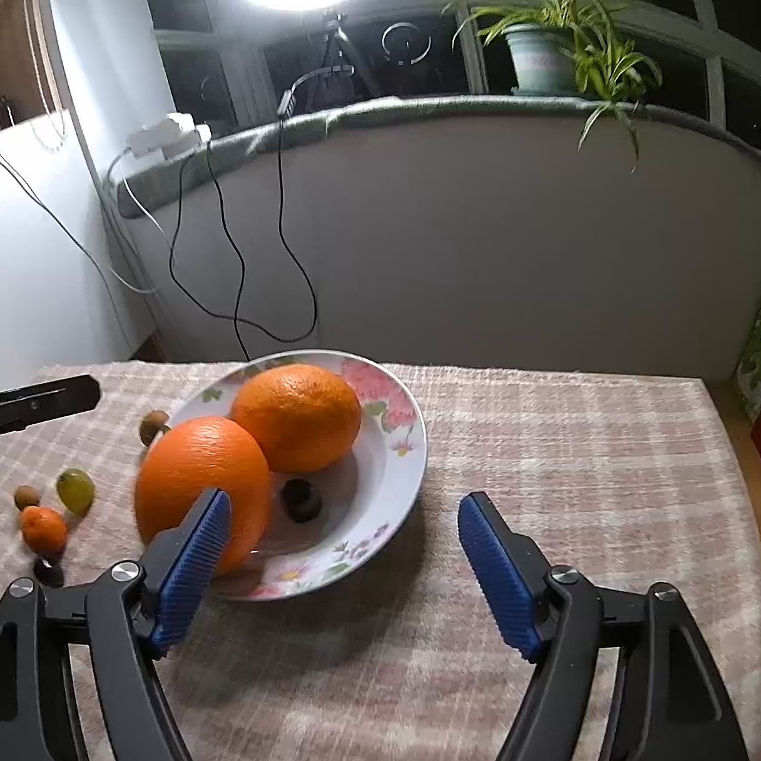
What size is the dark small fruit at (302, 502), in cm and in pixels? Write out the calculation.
Real size: about 2.5 cm
Edges: (294, 478), (308, 521)
Size in pixels = sqrt((308 - 294)^2 + (521 - 478)^2) = 45 px
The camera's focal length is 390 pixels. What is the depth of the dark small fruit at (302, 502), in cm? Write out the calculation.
Distance = focal length * real size / size in pixels = 390 * 2.5 / 45 = 21.7 cm
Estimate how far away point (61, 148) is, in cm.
44.1
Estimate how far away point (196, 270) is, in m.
0.602
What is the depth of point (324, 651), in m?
0.156
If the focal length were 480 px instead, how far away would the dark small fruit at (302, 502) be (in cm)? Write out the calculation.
Distance = focal length * real size / size in pixels = 480 * 2.5 / 45 = 26.7 cm
